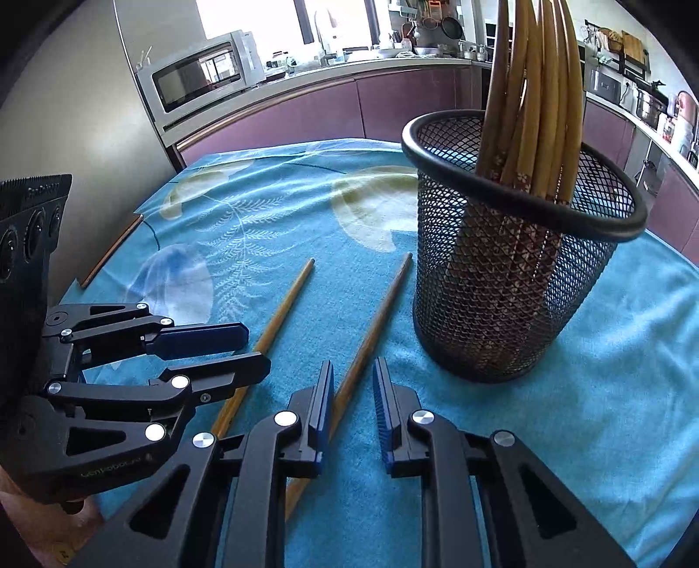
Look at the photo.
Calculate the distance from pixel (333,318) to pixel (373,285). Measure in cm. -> 3.2 centimeters.
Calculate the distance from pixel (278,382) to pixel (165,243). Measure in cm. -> 23.3 centimeters.
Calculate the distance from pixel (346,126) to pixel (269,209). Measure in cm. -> 90.5 centimeters.
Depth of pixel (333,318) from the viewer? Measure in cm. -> 15.3 centimeters.
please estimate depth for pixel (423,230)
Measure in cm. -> 9.4 centimeters.
